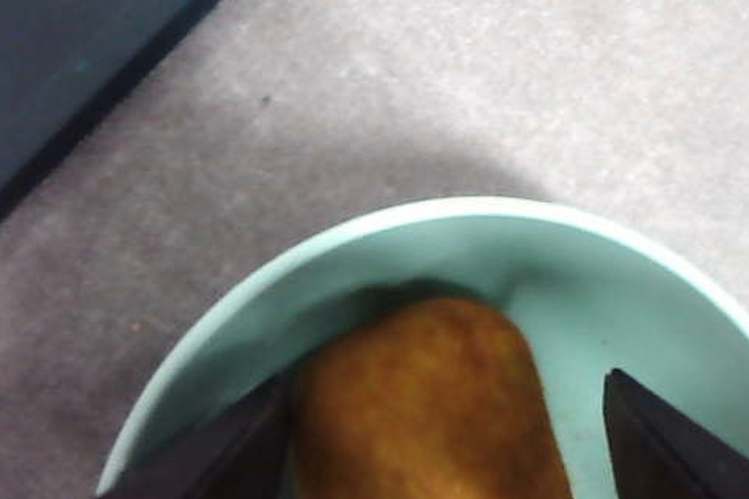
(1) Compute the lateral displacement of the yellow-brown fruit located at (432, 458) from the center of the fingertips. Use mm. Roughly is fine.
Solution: left: 4 millimeters
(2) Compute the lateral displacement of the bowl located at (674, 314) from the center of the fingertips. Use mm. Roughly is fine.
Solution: right: 40 millimeters
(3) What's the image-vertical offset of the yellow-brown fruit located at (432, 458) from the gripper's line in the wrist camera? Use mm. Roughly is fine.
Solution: down: 6 millimeters
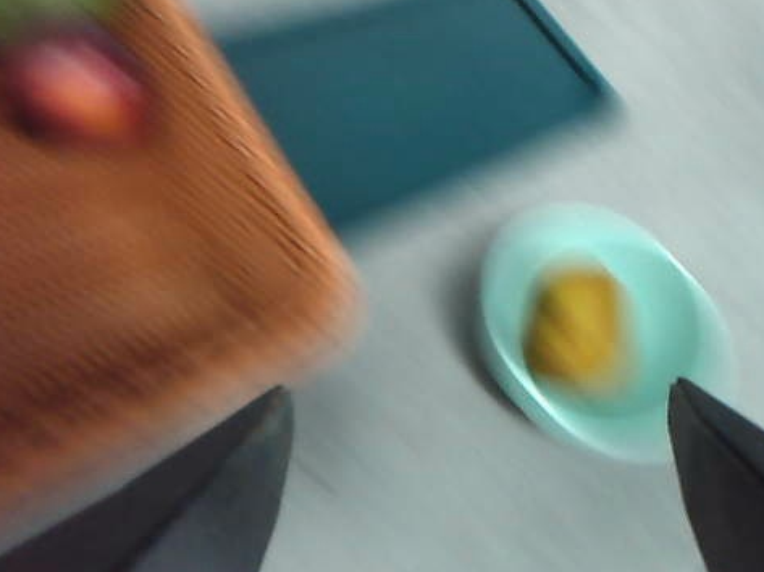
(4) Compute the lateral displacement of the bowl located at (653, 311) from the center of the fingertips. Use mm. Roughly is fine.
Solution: right: 92 millimeters
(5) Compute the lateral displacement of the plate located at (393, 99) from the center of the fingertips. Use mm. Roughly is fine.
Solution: left: 57 millimeters
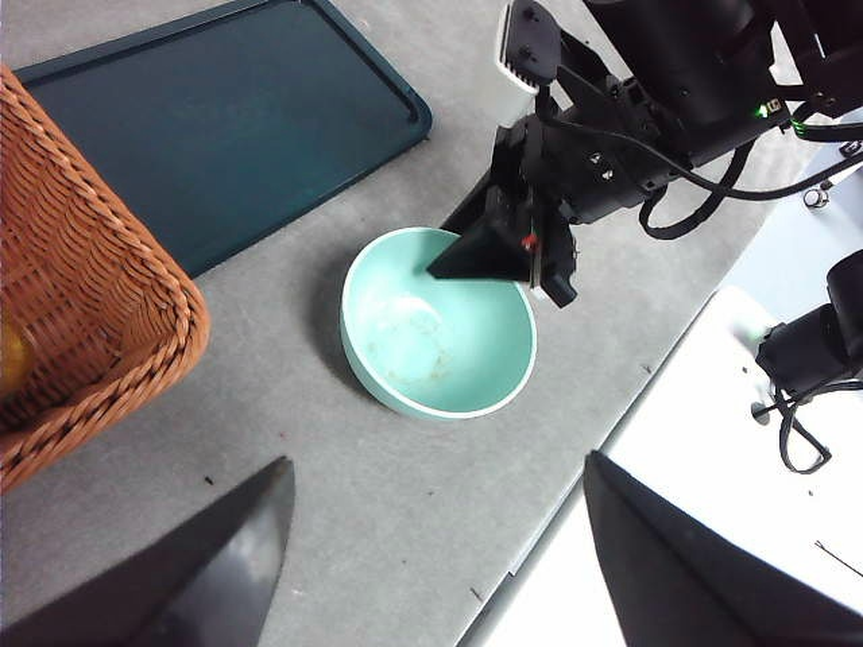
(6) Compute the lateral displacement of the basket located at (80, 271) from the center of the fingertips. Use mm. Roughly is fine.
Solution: left: 183 millimeters
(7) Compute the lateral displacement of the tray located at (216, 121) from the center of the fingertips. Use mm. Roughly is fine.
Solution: left: 151 millimeters
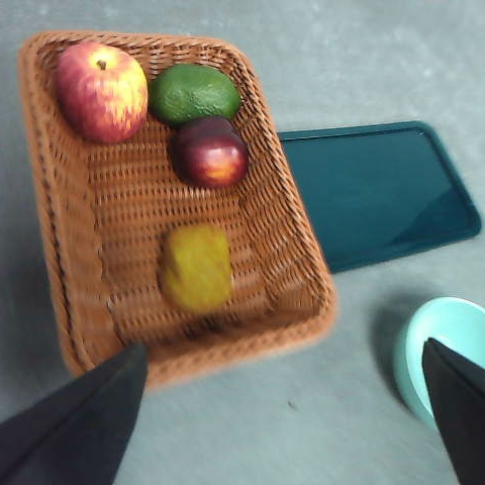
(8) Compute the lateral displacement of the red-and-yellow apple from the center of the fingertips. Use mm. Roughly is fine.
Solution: left: 141 millimeters
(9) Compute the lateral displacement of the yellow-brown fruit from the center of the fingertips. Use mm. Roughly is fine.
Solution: left: 67 millimeters
